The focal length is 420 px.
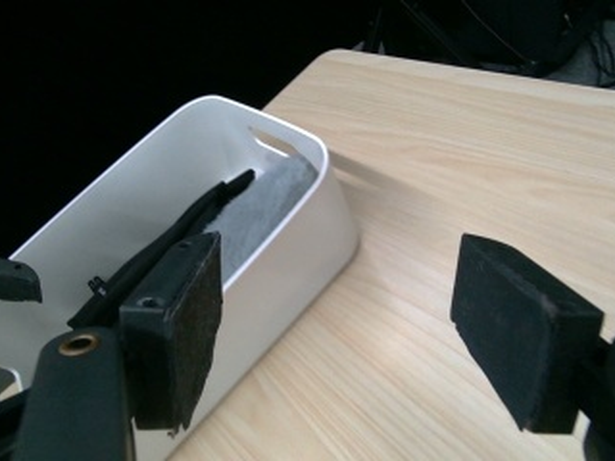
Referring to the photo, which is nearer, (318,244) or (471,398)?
(471,398)

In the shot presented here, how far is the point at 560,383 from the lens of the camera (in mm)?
70

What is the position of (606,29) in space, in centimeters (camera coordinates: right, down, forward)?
(94.6, -63.6, 133.6)

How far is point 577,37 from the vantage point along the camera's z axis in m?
1.191

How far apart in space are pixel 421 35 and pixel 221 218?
119.2cm

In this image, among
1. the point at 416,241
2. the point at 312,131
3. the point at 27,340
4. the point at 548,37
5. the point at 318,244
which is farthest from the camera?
the point at 548,37

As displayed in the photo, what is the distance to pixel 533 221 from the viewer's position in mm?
289

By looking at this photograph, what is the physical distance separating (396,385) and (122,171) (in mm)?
287

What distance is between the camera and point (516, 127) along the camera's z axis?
0.344 metres

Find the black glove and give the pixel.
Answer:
[179,235]

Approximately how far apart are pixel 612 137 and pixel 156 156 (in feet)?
1.204

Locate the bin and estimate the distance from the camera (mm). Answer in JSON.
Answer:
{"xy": [298, 254], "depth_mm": 268}

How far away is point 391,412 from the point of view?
9.93 inches

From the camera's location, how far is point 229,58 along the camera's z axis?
1.017m

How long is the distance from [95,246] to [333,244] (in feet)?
0.754

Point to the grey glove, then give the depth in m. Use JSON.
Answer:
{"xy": [270, 206], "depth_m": 0.289}

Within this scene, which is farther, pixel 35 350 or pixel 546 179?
pixel 35 350

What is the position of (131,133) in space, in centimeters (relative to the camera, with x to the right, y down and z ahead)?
(-38.6, -21.3, 90.5)

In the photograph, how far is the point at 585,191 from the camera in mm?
288

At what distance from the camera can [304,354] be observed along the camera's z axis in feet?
0.971
